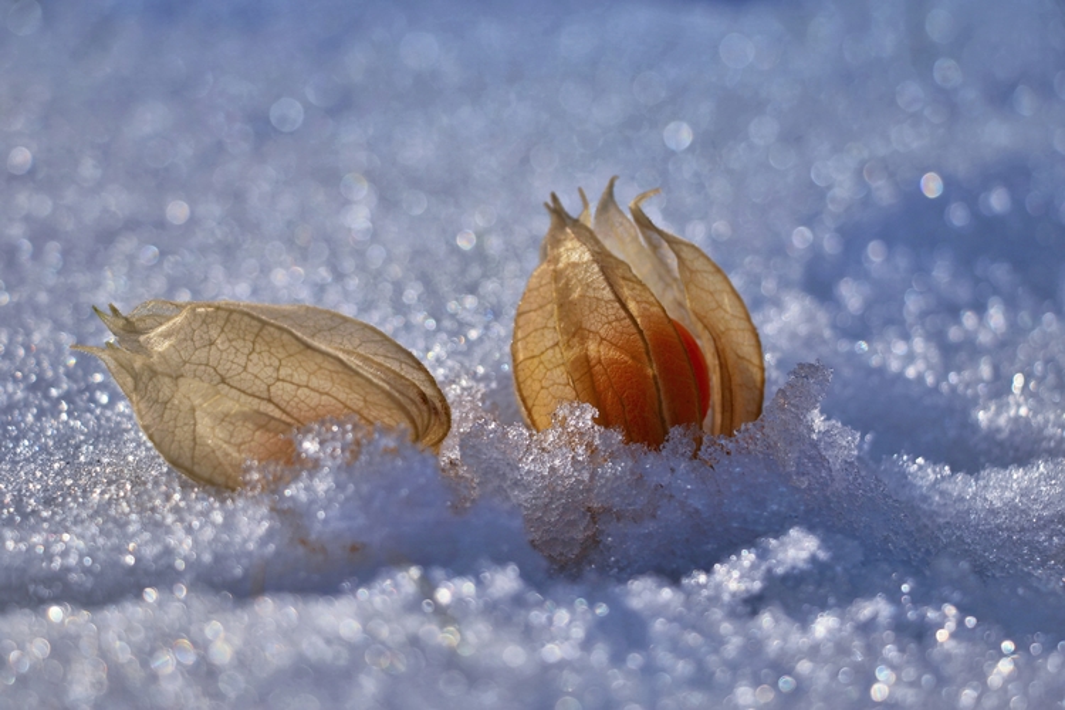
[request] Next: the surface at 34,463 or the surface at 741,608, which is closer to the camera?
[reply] the surface at 741,608
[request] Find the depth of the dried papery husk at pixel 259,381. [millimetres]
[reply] 162 mm
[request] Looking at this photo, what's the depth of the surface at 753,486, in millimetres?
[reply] 169 mm
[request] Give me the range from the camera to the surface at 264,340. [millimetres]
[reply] 161 mm
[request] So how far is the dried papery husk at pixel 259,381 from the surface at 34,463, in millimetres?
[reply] 41 mm
